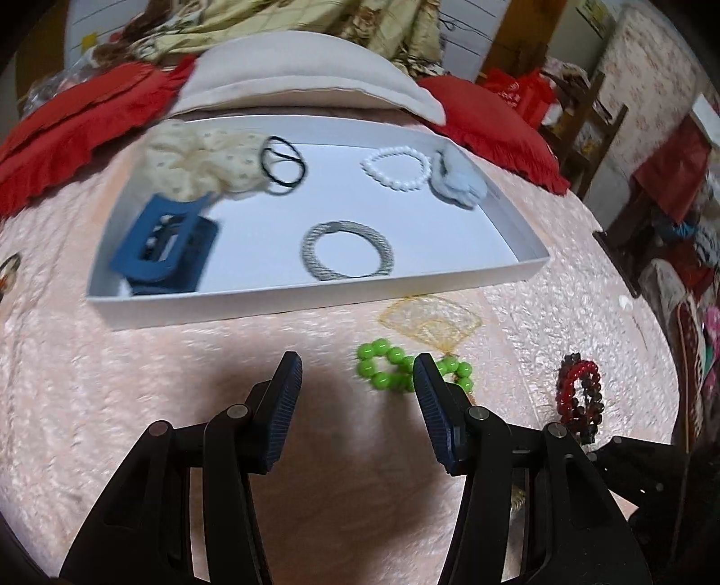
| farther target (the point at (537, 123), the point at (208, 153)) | the point at (537, 123) |
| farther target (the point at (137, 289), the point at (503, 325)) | the point at (503, 325) |
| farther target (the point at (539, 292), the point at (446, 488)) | the point at (539, 292) |
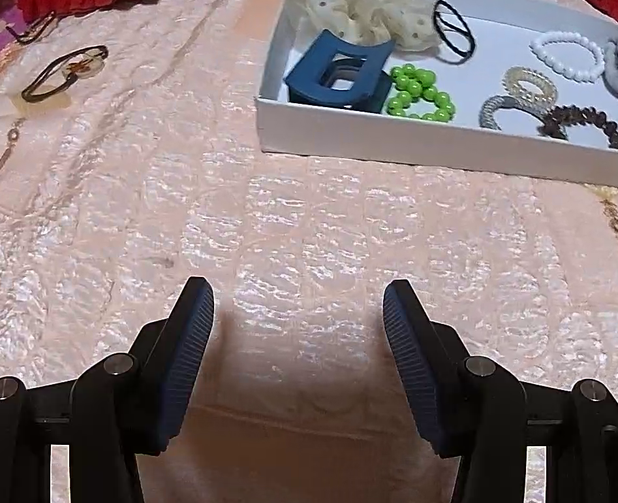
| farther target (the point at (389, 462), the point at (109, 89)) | the point at (109, 89) |
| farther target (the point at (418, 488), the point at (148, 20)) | the point at (148, 20) |
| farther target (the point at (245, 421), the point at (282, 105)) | the point at (282, 105) |
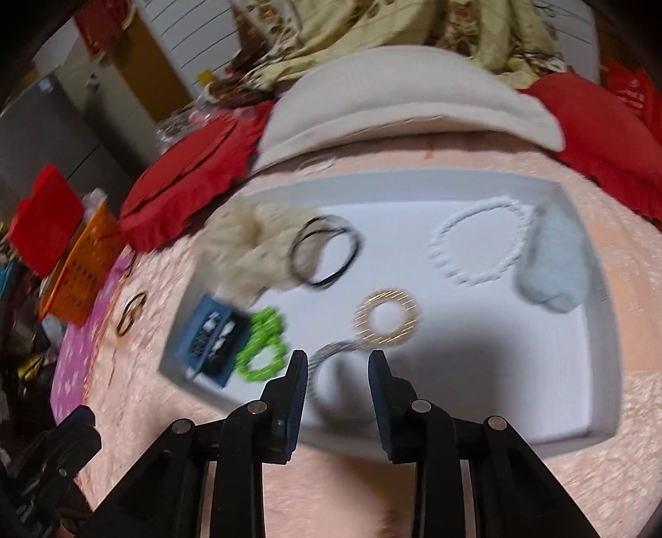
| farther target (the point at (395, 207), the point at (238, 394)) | the point at (395, 207) |
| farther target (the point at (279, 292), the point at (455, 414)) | the point at (279, 292) |
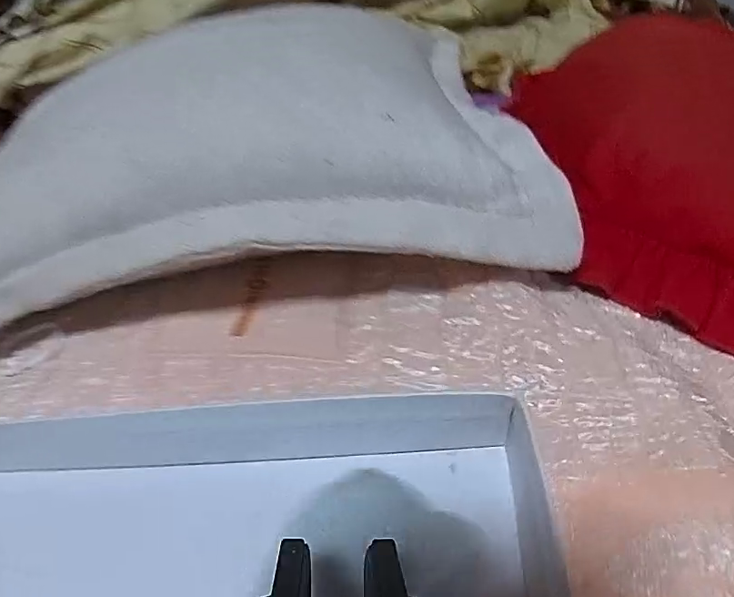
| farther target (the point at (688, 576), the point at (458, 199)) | the point at (458, 199) |
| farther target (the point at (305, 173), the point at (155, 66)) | the point at (155, 66) |
